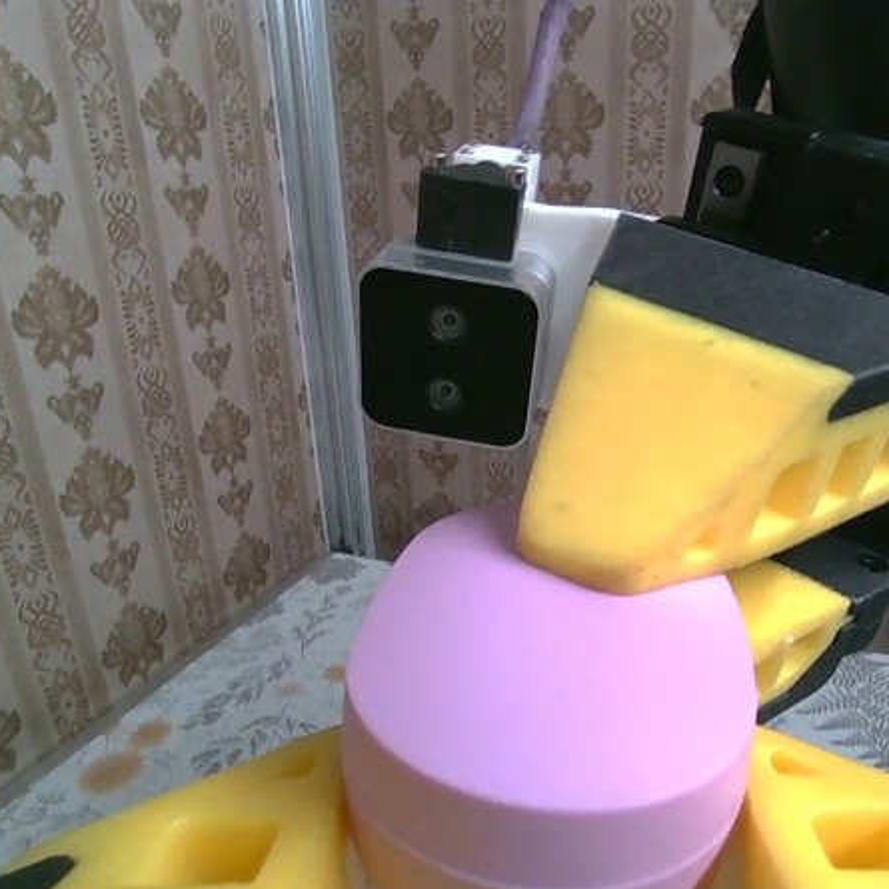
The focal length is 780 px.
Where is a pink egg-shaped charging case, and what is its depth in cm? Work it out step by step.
Position in the image: (550, 730)
Edge pixels: (346, 686), (736, 817)
Size in the image = sqrt((736 - 346)**2 + (817 - 686)**2) = 411 px
Real size ~ 3.5 cm
Depth = focal length * real size / size in the image = 780 * 3.5 / 411 = 6.6 cm
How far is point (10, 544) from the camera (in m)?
0.537
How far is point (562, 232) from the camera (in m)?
0.175
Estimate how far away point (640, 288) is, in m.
0.091
